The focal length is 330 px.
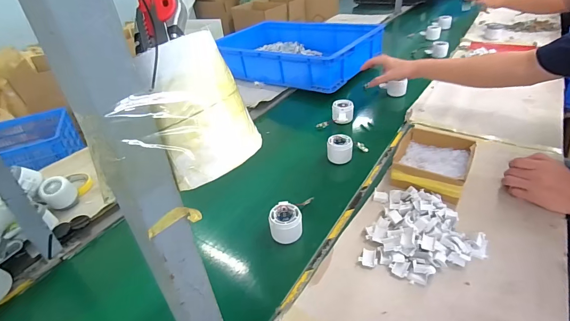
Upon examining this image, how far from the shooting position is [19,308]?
55.7cm

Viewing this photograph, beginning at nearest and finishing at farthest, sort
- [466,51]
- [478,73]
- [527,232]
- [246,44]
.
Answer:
[527,232] → [478,73] → [466,51] → [246,44]

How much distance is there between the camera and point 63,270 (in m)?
0.62

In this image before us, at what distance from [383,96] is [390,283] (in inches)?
30.43

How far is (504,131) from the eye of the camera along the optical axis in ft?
2.72

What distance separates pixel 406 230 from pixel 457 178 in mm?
151

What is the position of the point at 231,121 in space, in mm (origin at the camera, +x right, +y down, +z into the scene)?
(-35, -26, 217)

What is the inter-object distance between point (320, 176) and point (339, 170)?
2.04 inches

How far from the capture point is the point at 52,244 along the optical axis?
0.58m

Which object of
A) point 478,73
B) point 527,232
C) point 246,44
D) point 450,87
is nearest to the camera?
point 527,232

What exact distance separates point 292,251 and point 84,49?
0.55 meters

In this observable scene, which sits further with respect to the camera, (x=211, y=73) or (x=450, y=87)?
(x=450, y=87)

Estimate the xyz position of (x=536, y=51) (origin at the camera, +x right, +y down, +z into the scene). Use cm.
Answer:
(60.1, -26.1, 78.5)

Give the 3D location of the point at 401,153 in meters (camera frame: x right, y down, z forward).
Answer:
(0.268, -0.015, 0.751)

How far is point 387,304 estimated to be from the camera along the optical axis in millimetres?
477

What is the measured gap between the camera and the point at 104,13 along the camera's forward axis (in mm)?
157

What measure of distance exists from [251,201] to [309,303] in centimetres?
28.1

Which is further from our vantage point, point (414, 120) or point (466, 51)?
point (466, 51)

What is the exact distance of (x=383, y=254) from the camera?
53.7 centimetres

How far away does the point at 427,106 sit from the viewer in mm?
970

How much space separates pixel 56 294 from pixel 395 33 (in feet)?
6.72

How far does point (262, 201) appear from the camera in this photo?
717 mm

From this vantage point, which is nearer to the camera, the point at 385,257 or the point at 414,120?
the point at 385,257
